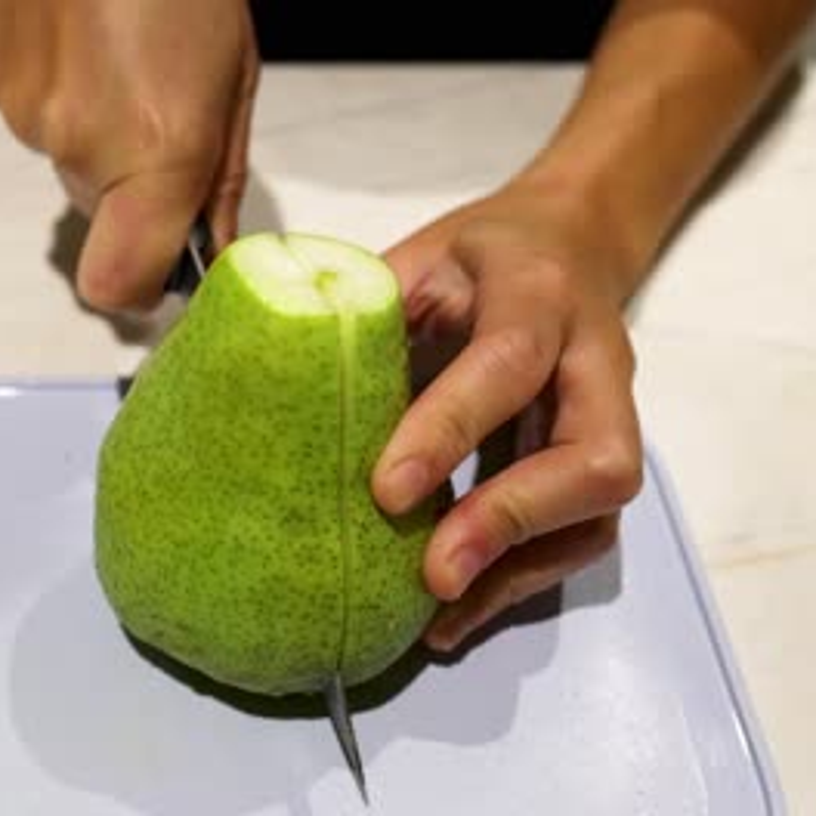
The z-distance from the camera to the green pear at pixel (270, 474) is 54.5 cm.
To fit around the green pear at pixel (270, 474), the fingers should spread 7.9 cm.
